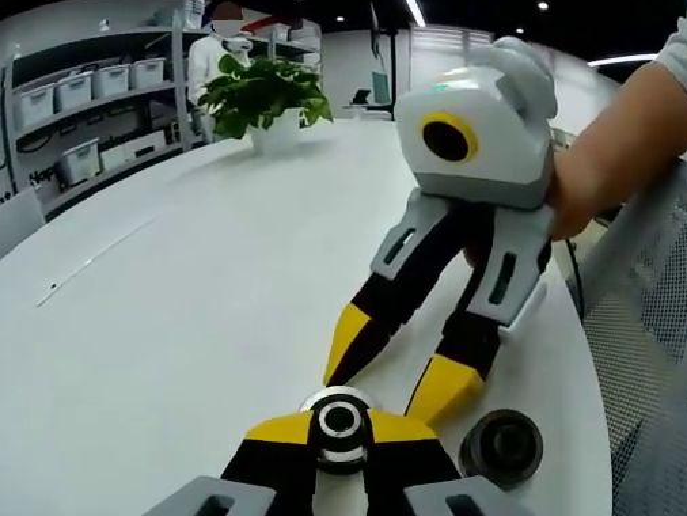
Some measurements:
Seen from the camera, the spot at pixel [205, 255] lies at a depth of 28 cm.
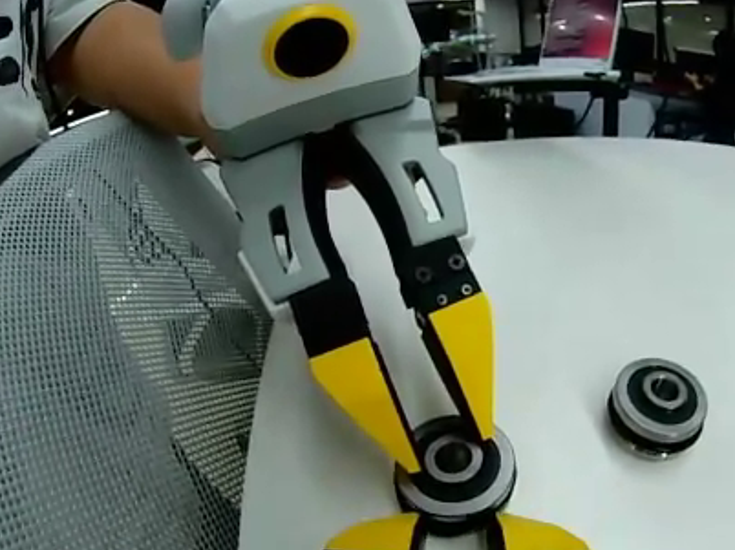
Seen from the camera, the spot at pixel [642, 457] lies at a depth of 11 cm.
